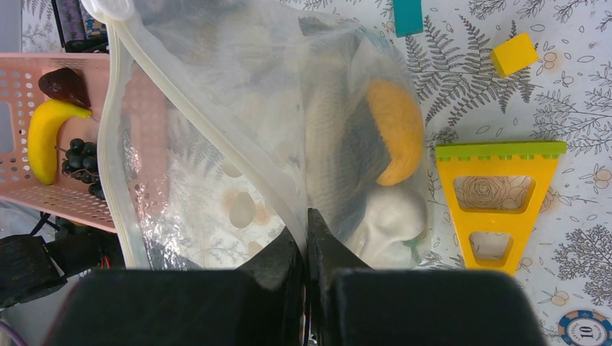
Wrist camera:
depth at the point at x=460, y=45 ... 11.2 in
the point at x=593, y=247 distance from lens ... 10.7 in
dist the point at x=460, y=45 to the point at x=487, y=267 ... 8.4 in
closest between the point at x=487, y=267 and the point at x=0, y=120 ... the point at x=487, y=267
depth at the point at x=382, y=156 ... 10.1 in
range to the point at x=379, y=301 ... 1.2 in
